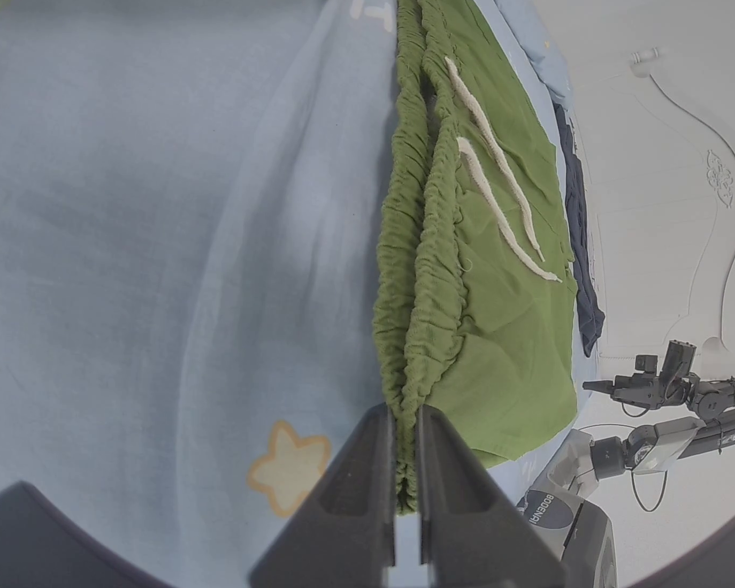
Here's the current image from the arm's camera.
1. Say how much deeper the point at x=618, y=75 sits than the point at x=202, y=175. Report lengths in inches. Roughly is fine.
24 inches
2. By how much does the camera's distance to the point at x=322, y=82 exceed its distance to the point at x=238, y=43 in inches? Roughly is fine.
1 inch
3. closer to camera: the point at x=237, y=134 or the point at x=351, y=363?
the point at x=237, y=134
